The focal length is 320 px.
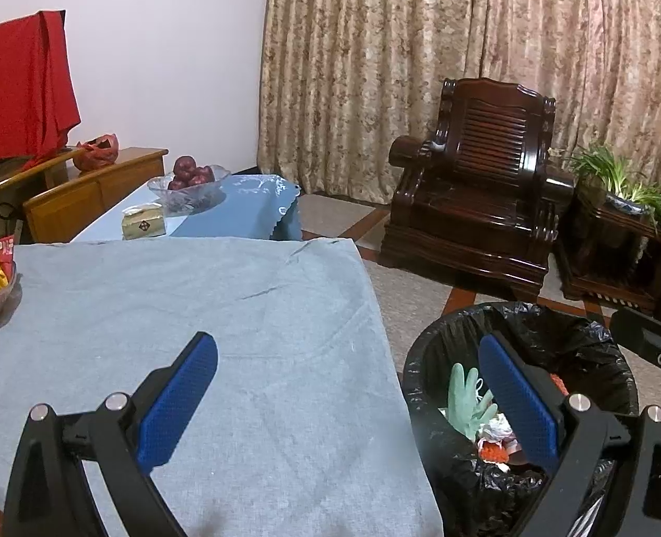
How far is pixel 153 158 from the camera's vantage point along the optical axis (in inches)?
55.08

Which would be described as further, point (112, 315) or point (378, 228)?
point (378, 228)

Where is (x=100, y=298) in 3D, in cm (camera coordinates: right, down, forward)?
(-44.7, 6.4, 50.6)

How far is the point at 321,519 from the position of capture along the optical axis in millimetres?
232

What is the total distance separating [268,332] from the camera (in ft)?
1.51

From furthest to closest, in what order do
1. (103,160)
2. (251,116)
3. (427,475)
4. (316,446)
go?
(251,116)
(103,160)
(316,446)
(427,475)

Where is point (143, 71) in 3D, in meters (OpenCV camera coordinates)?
(-1.177, -1.178, 1.453)

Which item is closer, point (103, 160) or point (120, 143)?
point (103, 160)

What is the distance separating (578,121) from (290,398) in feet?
6.79

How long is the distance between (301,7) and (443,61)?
4.077ft

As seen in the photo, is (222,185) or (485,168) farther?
(485,168)

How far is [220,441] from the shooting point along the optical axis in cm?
30.5

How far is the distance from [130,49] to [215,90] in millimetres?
808

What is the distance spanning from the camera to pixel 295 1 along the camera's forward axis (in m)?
1.90

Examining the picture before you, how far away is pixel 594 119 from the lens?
1.27 m

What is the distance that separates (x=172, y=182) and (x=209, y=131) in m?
1.53

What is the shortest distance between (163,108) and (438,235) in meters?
1.85

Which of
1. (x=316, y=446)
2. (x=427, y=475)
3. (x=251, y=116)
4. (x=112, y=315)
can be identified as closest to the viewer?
(x=427, y=475)

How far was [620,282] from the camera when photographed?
1204mm

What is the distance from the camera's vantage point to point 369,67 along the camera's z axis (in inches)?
76.89

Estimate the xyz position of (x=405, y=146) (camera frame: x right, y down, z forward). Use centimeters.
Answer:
(32.9, -54.1, 132.5)

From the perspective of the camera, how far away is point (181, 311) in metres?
0.49

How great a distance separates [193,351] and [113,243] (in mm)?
767
